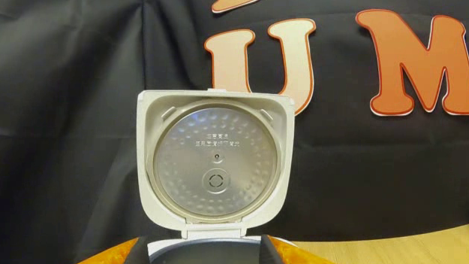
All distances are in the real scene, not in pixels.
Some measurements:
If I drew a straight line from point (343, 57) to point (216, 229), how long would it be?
20.9 inches

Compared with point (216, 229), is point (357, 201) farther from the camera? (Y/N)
Y

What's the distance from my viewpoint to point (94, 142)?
25.2 inches

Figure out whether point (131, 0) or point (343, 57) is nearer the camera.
point (343, 57)

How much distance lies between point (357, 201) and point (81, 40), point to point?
39.2 inches

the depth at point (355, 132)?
21.4 inches

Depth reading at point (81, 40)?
24.6 inches

